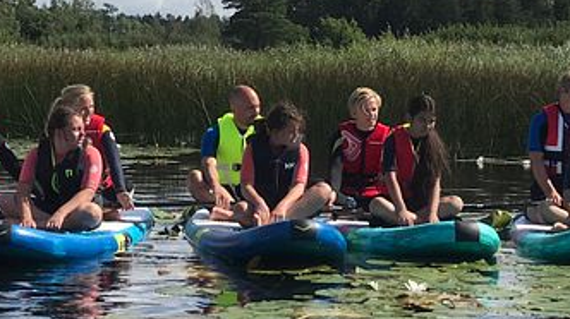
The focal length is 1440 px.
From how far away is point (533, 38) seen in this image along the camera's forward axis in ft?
177

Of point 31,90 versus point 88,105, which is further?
point 31,90

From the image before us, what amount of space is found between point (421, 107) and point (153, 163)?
9.26m

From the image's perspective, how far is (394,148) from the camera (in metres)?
11.6

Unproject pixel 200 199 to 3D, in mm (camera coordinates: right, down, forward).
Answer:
(-766, 363, 12959)

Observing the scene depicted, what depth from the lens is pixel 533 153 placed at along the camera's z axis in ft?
41.1

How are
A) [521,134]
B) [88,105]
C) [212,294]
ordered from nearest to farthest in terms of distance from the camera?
[212,294] < [88,105] < [521,134]

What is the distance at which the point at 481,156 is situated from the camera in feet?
69.8

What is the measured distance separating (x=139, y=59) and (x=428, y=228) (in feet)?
47.2

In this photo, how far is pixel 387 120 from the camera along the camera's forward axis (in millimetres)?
21383

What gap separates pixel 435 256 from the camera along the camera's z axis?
11.1 meters

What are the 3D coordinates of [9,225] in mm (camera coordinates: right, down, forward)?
(-2015, 484, 10481)

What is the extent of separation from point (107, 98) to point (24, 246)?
13128 mm

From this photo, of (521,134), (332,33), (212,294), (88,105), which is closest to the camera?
(212,294)

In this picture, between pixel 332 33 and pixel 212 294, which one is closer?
pixel 212 294

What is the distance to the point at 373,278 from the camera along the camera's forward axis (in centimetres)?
1029

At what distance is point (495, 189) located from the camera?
17692 millimetres

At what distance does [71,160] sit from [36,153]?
28 cm

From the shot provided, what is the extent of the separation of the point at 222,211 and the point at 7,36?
198 ft

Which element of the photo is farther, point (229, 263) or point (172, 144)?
point (172, 144)

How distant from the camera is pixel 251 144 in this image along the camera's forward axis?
11.5 m

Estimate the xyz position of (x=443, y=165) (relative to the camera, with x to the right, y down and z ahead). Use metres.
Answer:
(1.28, 0.05, 11.69)

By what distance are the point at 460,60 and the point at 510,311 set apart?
46.8ft
